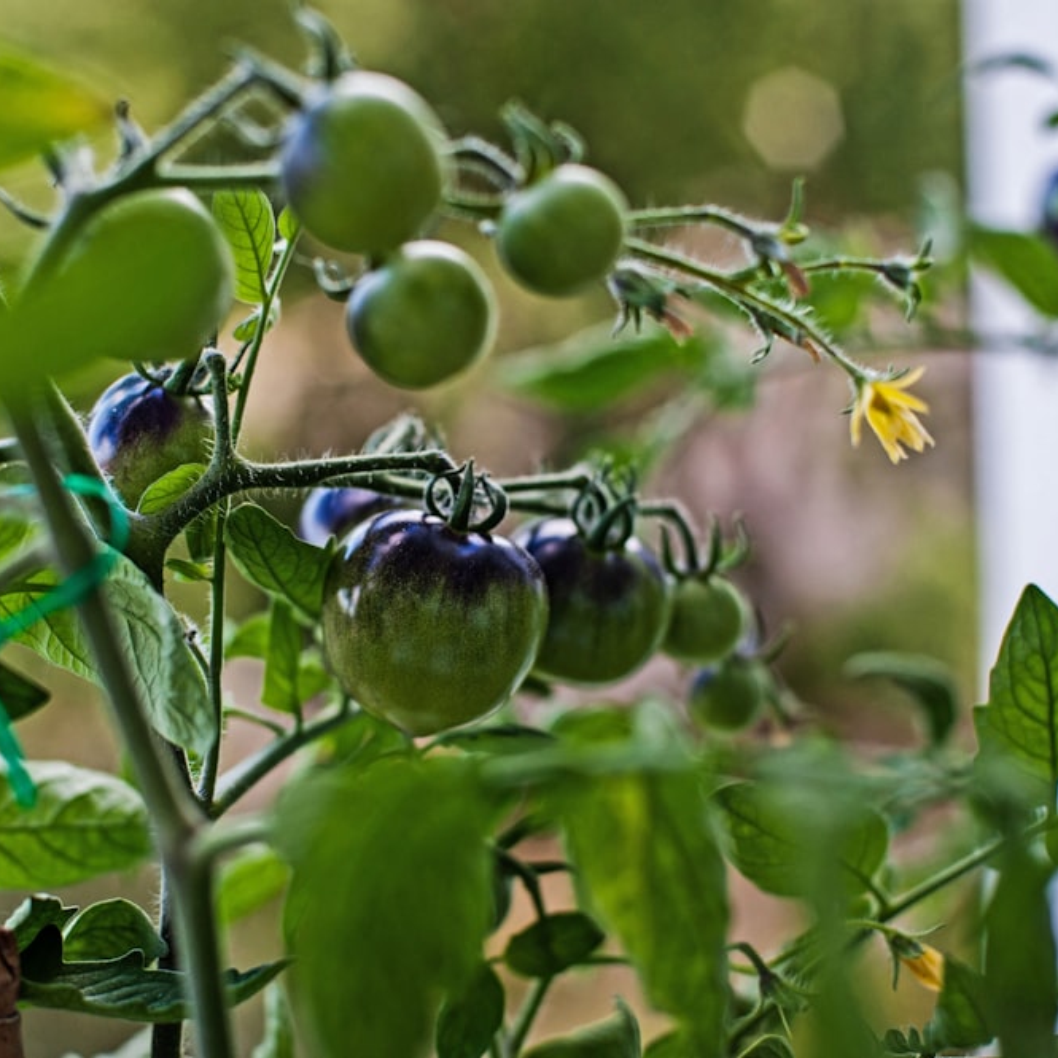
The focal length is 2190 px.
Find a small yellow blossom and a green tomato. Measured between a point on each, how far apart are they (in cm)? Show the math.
Small yellow blossom: pixel (890, 412), depth ≈ 55.6 cm
Green tomato: pixel (430, 619), depth ≈ 51.2 cm
Offset in the image plane ≈ 12.7 cm
Depth offset = 55.6 - 51.2 = 4.4 cm
Straight-line distance = √(offset in the image plane² + depth offset²) = √(12.7² + 4.4²) = 13.4 cm
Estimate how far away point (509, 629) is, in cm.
52.0
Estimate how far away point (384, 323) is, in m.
0.458
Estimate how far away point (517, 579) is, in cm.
52.3
